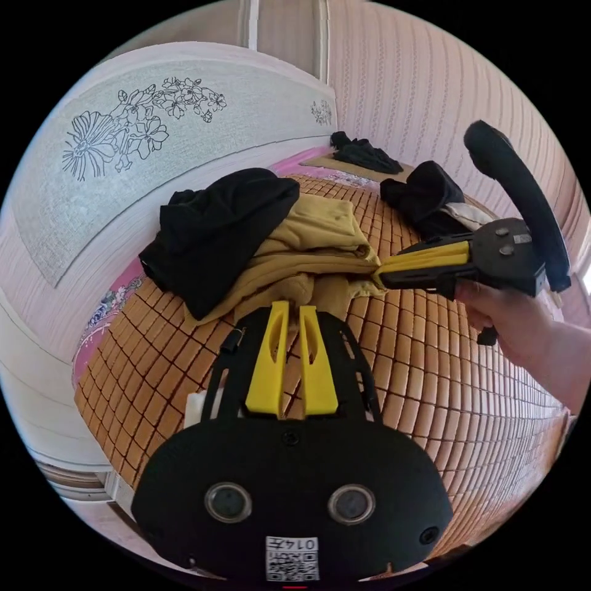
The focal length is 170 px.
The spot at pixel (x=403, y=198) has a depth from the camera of 379 mm.
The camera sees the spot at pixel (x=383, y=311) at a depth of 215 mm.
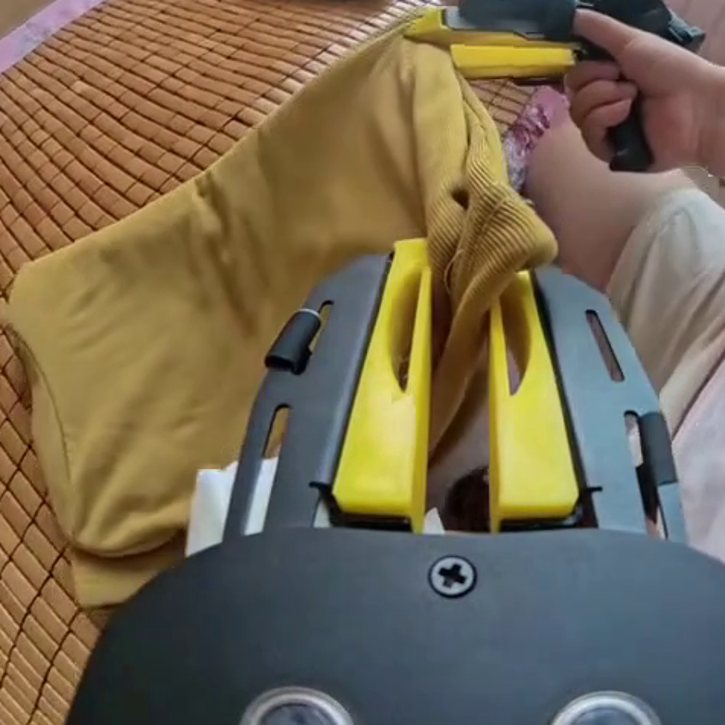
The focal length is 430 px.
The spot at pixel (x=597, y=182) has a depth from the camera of 330 mm.
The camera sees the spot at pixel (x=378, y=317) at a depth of 95 mm.
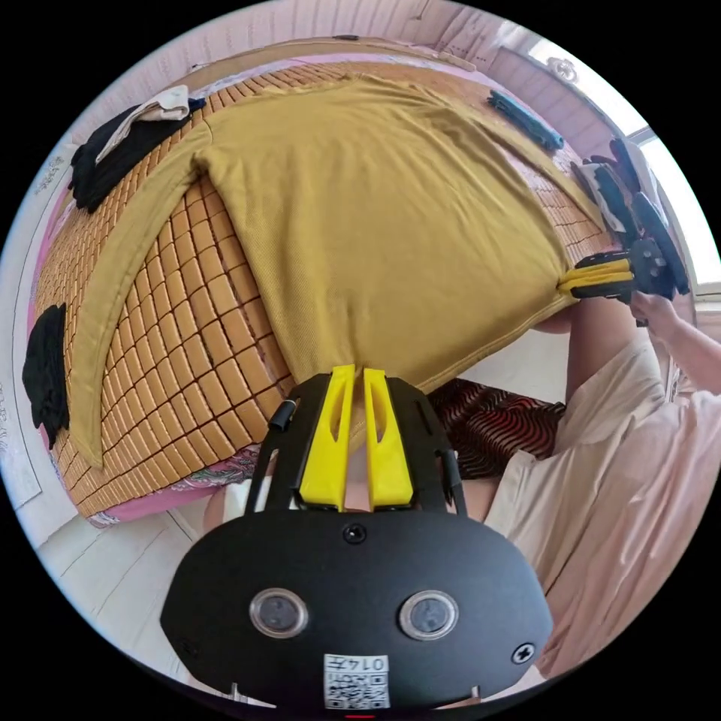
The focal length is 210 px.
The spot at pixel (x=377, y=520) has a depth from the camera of 49 mm.
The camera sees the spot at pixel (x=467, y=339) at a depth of 211 mm.
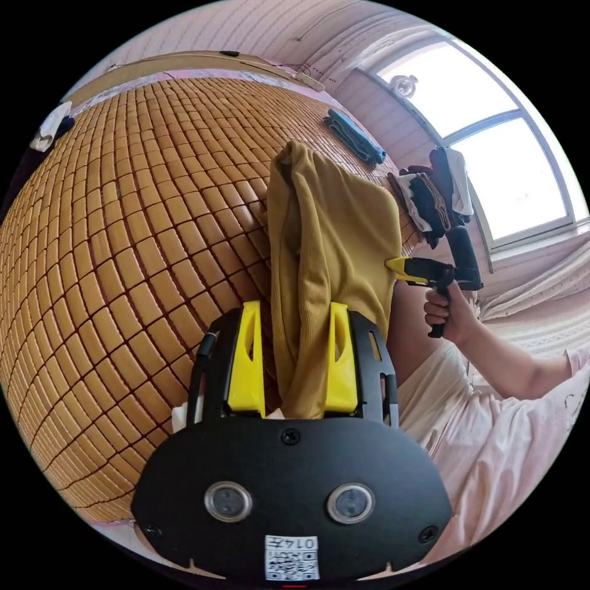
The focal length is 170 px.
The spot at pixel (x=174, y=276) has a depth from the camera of 137 mm.
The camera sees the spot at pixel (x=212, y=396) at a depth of 60 mm.
